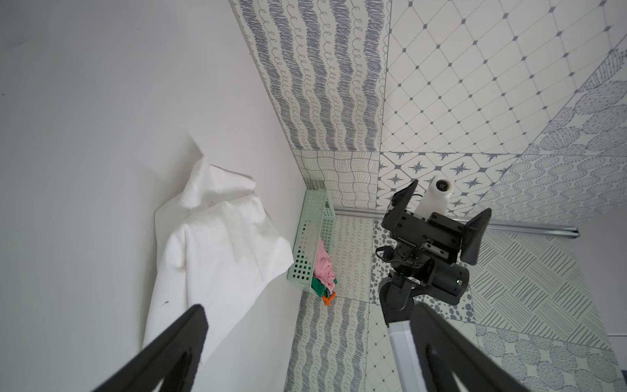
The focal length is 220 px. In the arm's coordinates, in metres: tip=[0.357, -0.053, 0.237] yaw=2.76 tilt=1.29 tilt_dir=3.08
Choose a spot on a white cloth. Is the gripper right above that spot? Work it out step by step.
White cloth: at (225, 252)
Where the gripper would land: (13, 251)
Offset right in the image ≈ 0.165 m
Offset up in the image ≈ -0.064 m
Image right, in the arm's axes = (cos(yaw), sin(yaw)) = (cos(2.76), sin(2.76)) = (-0.928, 0.372)
Image up, in the arm's axes = (-sin(yaw), cos(yaw)) = (-0.372, -0.928)
Move = offset right × image right + offset up × image up = 0.165 × (-0.928, 0.372) + (-0.064) × (-0.372, -0.928) = (-0.129, 0.121) m
New position = tip + move = (0.357, -0.053) + (-0.129, 0.121) = (0.228, 0.068) m
Distance to move = √((-0.129)² + 0.121²) = 0.177 m
Lined up (within 0.02 m)? 0.177 ≥ 0.02, so no
